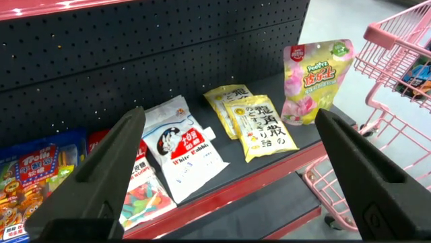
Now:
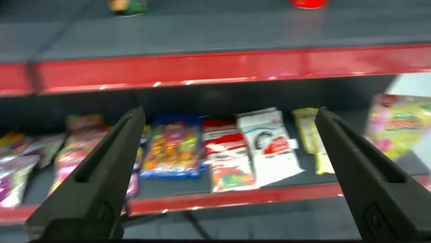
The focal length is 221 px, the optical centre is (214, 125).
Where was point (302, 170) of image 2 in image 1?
[226, 164]
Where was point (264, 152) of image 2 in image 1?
[173, 155]
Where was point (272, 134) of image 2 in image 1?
[179, 129]
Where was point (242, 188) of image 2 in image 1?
[153, 216]
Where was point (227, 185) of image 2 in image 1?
[130, 218]
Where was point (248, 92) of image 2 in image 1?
[137, 83]
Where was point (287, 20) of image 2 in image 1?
out of view
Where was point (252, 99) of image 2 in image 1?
[147, 91]
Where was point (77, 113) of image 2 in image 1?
out of view
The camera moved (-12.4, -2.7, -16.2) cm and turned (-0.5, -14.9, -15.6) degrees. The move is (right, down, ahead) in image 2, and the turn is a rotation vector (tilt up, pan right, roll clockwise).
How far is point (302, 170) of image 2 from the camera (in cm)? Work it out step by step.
Match in image 1: (226, 164)
Lens distortion: small
With the camera's turn undone = (226, 164) rotated by (0.5, 14.9, 15.6) degrees = (274, 174)
Shift in x = 274 - 302 = -28 px
Pixels from centre = 274 - 214 = 60 px
Depth = (focal length * move right - pixels from centre * move ahead) / shift = (221 * (-12.4) - 60 * (-16.2)) / (-28) = (-2740.4 - (-972)) / (-28) = -1768.4 / (-28) = 63.2 cm
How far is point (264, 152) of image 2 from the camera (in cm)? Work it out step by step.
Match in image 1: (173, 155)
Lens distortion: small
With the camera's turn undone = (173, 155) rotated by (0.5, 14.9, 15.6) degrees = (224, 148)
Shift in x = 224 - 264 = -40 px
Pixels from centre = 224 - 214 = 10 px
Depth = (focal length * move right - pixels from centre * move ahead) / shift = (221 * (-12.4) - 10 * (-16.2)) / (-40) = (-2740.4 - (-162)) / (-40) = -2578.4 / (-40) = 64.5 cm
